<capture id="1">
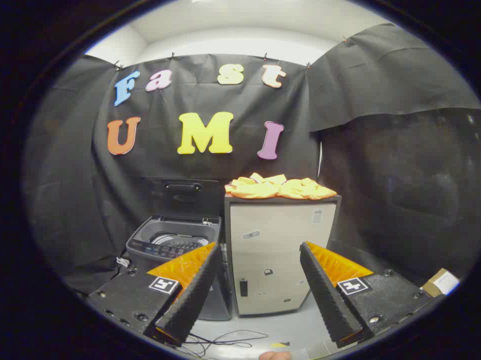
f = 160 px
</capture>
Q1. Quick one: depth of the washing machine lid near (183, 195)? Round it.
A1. 75 cm

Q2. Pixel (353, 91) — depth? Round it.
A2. 55 cm

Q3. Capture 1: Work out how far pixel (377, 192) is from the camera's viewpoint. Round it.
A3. 54 cm

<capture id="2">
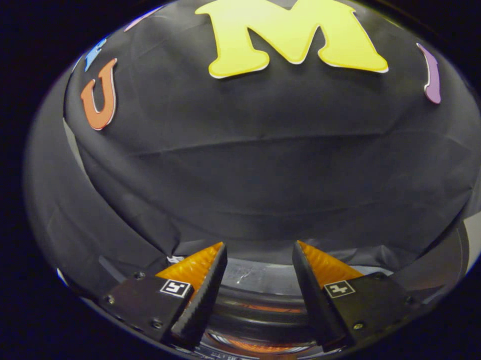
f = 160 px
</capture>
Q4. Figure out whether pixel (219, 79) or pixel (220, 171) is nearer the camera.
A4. Pixel (219, 79)

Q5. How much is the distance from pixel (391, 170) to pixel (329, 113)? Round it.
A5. 27 cm

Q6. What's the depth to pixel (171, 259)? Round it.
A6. 98 cm

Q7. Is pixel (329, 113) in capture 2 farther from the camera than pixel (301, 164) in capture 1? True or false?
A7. False

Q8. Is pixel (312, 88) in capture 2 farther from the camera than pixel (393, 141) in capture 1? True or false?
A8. False

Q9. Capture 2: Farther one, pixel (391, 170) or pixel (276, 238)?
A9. Pixel (276, 238)

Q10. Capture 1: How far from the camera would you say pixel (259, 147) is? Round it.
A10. 105 cm

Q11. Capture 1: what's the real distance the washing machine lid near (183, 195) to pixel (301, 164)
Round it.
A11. 78 cm

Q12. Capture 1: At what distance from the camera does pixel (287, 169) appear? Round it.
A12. 107 cm

